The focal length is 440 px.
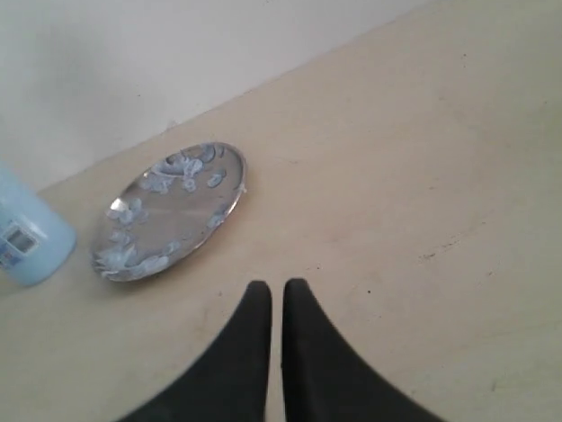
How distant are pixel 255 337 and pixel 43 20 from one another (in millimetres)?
597

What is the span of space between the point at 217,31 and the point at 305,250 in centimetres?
35.5

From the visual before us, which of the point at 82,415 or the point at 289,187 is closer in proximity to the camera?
the point at 82,415

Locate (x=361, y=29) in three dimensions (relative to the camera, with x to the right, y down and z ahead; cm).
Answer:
(10.9, -24.7, 59.6)

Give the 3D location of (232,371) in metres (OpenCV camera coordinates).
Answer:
(-0.008, 0.026, 0.075)

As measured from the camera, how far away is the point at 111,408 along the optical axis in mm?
356

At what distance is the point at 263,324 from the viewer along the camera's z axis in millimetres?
92

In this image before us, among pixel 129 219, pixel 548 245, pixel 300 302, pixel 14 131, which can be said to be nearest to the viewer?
pixel 300 302

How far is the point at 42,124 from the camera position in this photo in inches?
25.19

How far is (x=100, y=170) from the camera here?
685 mm

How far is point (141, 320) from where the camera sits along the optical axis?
0.409m

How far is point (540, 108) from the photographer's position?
14.18 inches

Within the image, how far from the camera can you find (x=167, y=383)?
345 millimetres

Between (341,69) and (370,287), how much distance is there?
0.338 metres

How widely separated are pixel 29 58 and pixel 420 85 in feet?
1.606

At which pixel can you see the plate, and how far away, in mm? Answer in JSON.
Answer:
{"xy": [168, 211], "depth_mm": 510}

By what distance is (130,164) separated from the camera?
0.652 meters

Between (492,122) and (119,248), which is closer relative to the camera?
(492,122)
